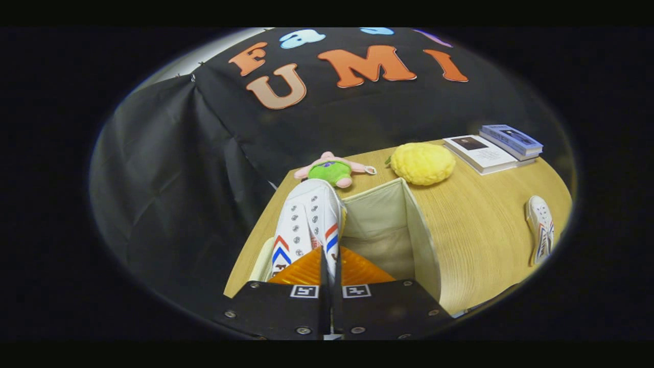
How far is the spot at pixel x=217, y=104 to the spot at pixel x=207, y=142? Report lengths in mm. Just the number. 272
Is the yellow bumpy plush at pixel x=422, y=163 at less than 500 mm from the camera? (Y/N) Y
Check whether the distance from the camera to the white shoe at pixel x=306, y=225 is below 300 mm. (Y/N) Y
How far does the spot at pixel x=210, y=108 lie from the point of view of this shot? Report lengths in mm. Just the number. 670
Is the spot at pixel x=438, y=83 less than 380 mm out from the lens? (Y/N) N
